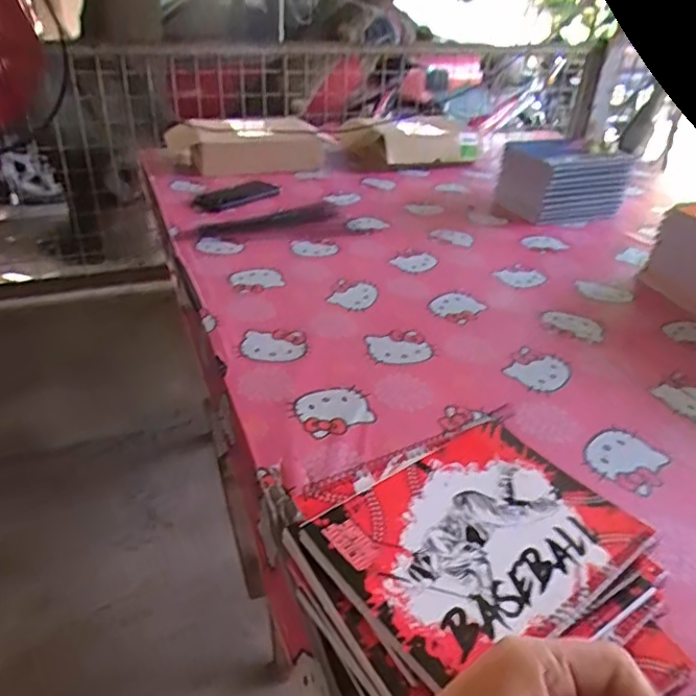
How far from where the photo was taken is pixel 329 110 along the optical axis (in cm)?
169.4

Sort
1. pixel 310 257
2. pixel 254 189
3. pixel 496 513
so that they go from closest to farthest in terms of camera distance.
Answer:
pixel 496 513
pixel 310 257
pixel 254 189

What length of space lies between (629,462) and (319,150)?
1021 mm

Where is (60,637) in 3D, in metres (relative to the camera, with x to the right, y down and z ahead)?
(-0.629, 0.631, 1.290)

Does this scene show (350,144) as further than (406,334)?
Yes

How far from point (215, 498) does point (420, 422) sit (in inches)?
42.80

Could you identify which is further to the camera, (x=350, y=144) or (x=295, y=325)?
(x=350, y=144)

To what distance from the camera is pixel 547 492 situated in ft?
1.433

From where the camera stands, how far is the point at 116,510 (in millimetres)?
1531

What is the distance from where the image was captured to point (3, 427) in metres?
1.537

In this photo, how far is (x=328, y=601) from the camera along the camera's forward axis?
0.367 metres

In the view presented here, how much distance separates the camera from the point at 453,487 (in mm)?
434

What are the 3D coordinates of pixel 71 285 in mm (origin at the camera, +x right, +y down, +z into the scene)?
(-737, -167, 1569)

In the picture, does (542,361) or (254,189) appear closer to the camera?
(542,361)

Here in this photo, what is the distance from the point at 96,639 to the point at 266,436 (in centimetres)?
103.9

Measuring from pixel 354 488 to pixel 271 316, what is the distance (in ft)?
1.243

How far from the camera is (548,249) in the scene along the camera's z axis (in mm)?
1006

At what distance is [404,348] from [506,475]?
0.298 metres

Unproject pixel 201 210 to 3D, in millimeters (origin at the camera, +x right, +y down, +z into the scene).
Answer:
(-274, -258, 1103)

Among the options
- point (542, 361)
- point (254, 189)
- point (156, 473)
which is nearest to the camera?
point (542, 361)

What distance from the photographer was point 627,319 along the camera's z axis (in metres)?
0.820

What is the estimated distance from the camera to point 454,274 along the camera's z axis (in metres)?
0.903

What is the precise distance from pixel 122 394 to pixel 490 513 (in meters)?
1.434
